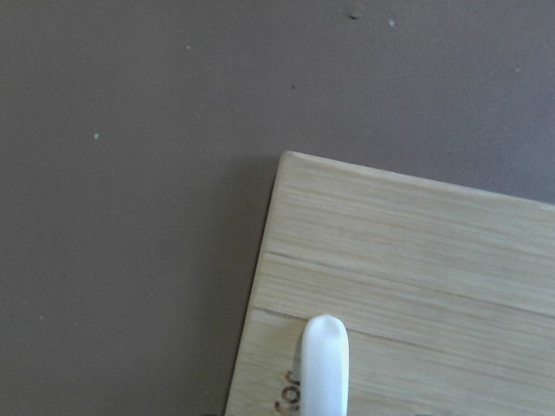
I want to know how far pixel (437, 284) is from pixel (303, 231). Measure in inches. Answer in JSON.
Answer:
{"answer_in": 2.2}
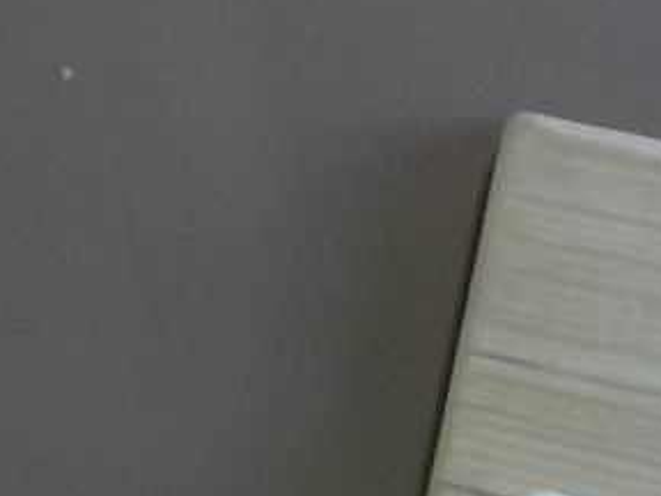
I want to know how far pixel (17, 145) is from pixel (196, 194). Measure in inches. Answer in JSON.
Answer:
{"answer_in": 1.4}
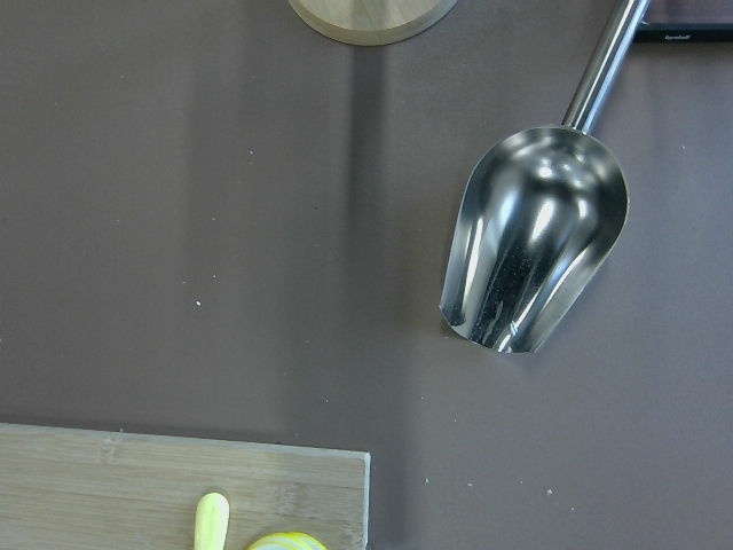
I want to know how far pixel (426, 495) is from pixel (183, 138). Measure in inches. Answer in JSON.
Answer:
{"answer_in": 12.5}
